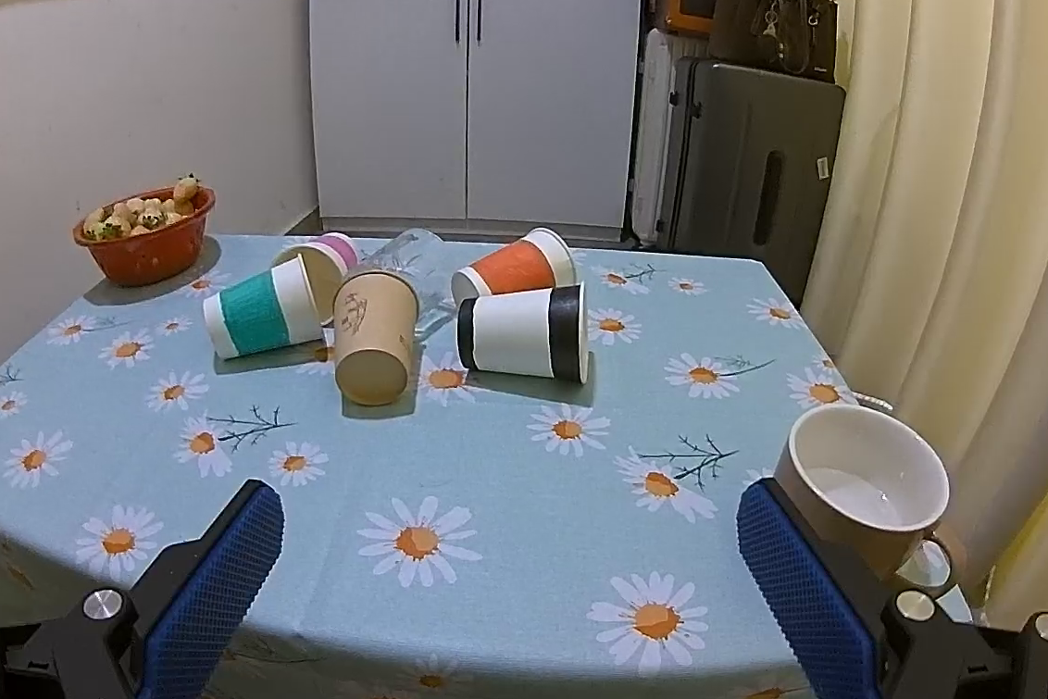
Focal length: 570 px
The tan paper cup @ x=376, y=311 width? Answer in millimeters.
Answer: about 55 mm
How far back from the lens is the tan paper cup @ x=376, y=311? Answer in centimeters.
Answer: about 39.8 cm
